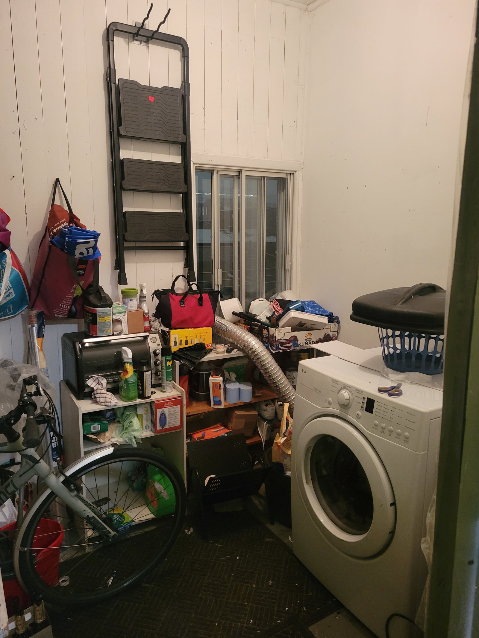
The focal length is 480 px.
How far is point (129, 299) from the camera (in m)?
2.539
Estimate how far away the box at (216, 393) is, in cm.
272.9
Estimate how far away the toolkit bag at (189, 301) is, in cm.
283.8
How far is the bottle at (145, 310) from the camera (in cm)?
269.6
